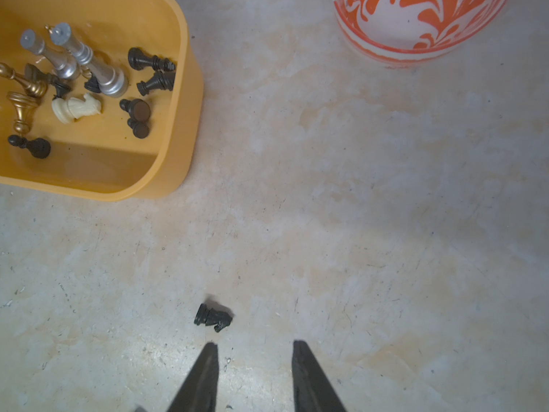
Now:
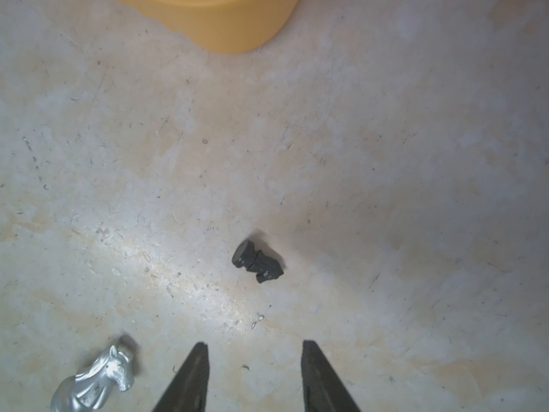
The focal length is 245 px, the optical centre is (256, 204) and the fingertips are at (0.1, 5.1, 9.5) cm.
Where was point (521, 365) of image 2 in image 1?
[431, 335]
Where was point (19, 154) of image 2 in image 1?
[57, 295]
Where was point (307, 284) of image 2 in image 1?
[252, 322]
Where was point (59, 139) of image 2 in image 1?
[79, 277]
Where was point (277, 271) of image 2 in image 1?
[227, 319]
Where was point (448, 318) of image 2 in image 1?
[359, 315]
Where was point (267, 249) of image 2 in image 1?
[218, 306]
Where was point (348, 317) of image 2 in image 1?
[288, 339]
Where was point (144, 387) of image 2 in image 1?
out of view
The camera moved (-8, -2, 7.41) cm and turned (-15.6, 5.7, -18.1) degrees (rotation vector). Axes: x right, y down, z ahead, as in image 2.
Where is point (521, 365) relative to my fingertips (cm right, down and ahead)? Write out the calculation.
Match in image 1: (431, 335)
Lens distortion: small
Corrected for the turn = (431, 335) rotated by (15.6, -5.7, 18.1) degrees = (349, 290)
Disparity in x = 349 - 521 = -172 px
Pixels from centre = 349 - 256 = 93 px
Depth = (focal length * move right - pixels from centre * move ahead) / disparity = (245 * (-8) - 93 * 7.41) / (-172) = (-1960 - 689.13) / (-172) = -2649.13 / (-172) = 15.4 cm
Right of the camera ≈ 16.8 cm
Down from the camera ≈ 9.5 cm
From the fingertips = (right, down, depth) - fingertips = (16.8, 9.5, 15.4) - (0.1, 5.1, 9.5) = (16.7, 4.4, 5.9) cm
Would the fingertips close on that exact spot? no
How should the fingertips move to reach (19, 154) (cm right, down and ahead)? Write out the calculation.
Match in image 1: (57, 295)
Lens distortion: small
Corrected for the turn = (57, 295) rotated by (15.6, -5.7, 18.1) degrees = (10, 158)
Disparity in x = 10 - 19 = -9 px, too small to triangulate
Estimated depth ≈ 16.4 cm
Right of the camera ≈ -15.9 cm
Down from the camera ≈ -3.1 cm
From the fingertips = (right, down, depth) - fingertips = (-15.9, -3.1, 16.4) - (0.1, 5.1, 9.5) = (-16.0, -8.2, 6.9) cm
Would the fingertips close on that exact spot? no
